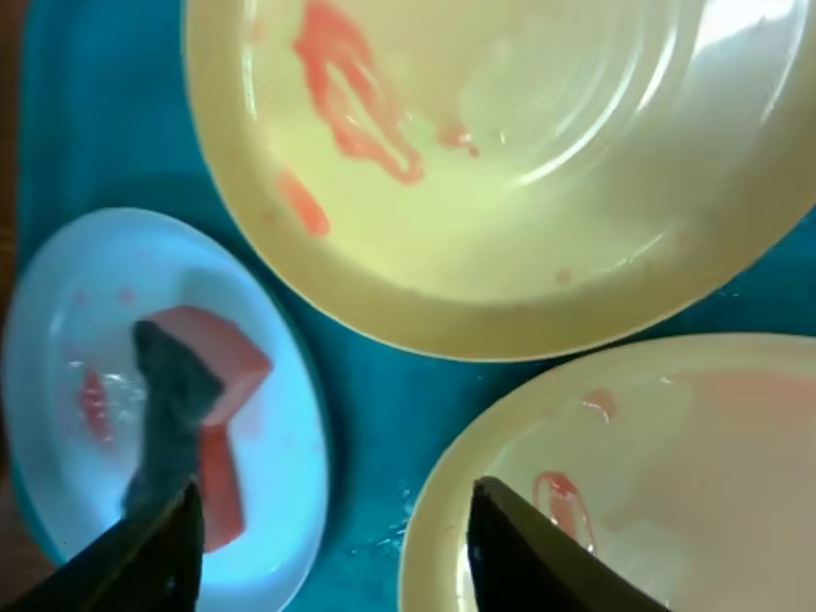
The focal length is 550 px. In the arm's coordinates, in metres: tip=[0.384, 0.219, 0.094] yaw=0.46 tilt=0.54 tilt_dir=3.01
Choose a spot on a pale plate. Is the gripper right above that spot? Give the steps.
Pale plate: at (128, 264)
Going straight down, the gripper lands at: (470, 369)
Error right in the picture ≈ -0.158 m
Error up in the picture ≈ 0.029 m
Picture right, in the arm's axes = (cos(yaw), sin(yaw)) = (cos(0.46), sin(0.46)) = (0.896, 0.444)
Picture up, in the arm's axes = (-sin(yaw), cos(yaw)) = (-0.444, 0.896)
Move = error right × picture right + error up × picture up = -0.158 × (0.896, 0.444) + 0.029 × (-0.444, 0.896) = (-0.154, -0.044) m
Goal = tip + move = (0.384, 0.219) + (-0.154, -0.044) = (0.230, 0.175) m
Length of the move = √((-0.154)² + (-0.044)²) = 0.160 m
Lined up (within 0.02 m)? 0.160 ≥ 0.02, so no
